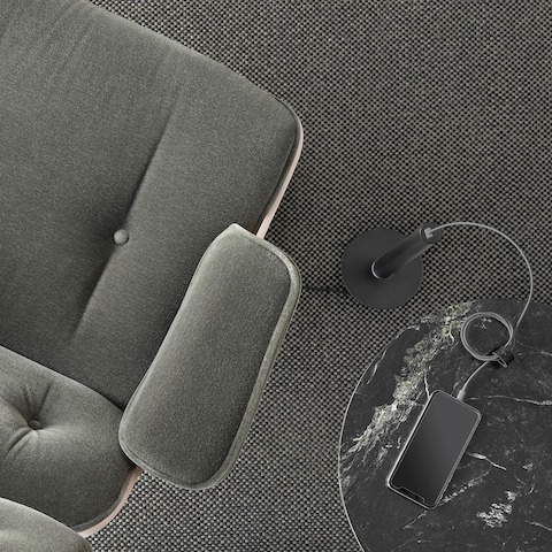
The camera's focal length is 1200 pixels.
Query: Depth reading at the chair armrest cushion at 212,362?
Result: 1.48 m
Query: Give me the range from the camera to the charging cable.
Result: 1.63 m
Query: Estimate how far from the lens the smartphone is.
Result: 1.61 m
